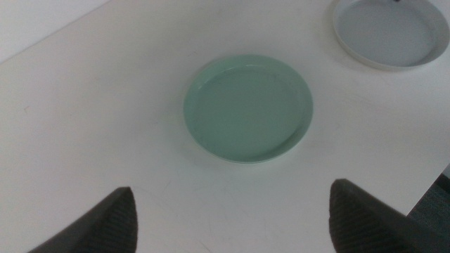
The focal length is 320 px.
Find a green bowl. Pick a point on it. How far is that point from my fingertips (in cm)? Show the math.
Where the fingertips would meet: at (238, 204), depth ~ 11.9 cm
Green bowl: at (249, 99), depth ~ 49.1 cm
Ahead = object depth - fingertip depth = 49.1 - 11.9 = 37.2 cm
Right of the fingertips ~ 2.8 cm
Down from the fingertips ~ -7.3 cm
Total distance = sqrt(ahead**2 + right**2 + down**2) = sqrt(37.2**2 + 2.8**2 + (-7.3)**2) = 38.0 cm
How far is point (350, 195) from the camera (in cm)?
10.2
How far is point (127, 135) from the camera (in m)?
0.470
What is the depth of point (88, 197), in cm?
42.5
